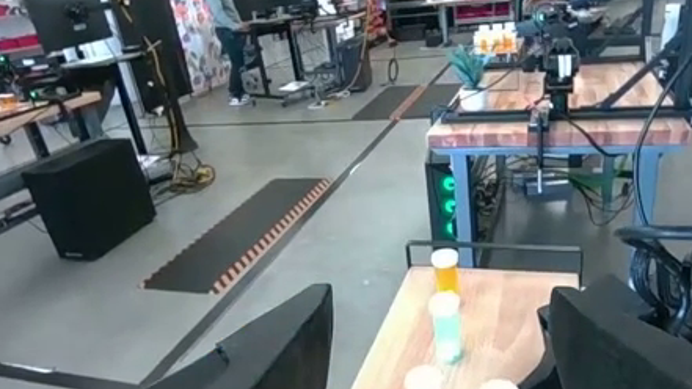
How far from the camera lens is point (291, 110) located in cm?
616.5

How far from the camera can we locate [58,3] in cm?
402.3

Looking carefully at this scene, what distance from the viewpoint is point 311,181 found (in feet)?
13.041

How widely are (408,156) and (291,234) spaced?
1420mm

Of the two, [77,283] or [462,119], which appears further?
[77,283]

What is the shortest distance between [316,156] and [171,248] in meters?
1.640

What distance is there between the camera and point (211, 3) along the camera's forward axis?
590.3 centimetres

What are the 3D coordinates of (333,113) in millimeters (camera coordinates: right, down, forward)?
(-121, -891, 5760)

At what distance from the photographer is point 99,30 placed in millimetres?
4337

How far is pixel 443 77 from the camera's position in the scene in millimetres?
6380

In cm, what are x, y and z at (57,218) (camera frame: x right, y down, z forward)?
(-173.0, 15.3, 327.2)

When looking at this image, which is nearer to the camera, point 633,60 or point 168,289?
point 633,60

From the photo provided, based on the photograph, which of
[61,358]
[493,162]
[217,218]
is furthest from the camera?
[217,218]

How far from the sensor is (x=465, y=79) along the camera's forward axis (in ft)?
6.071

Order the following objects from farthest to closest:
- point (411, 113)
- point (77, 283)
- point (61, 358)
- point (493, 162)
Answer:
1. point (411, 113)
2. point (77, 283)
3. point (493, 162)
4. point (61, 358)

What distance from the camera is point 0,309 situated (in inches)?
113.53

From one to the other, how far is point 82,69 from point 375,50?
4221 millimetres

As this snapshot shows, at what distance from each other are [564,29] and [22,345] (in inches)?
106.98

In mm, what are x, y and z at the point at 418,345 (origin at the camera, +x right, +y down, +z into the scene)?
(71, 148, 485)

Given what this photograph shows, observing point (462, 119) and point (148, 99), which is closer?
point (462, 119)

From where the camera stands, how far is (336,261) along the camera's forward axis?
277.4 centimetres

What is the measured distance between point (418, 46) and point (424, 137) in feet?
10.340

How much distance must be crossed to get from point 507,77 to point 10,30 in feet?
13.685
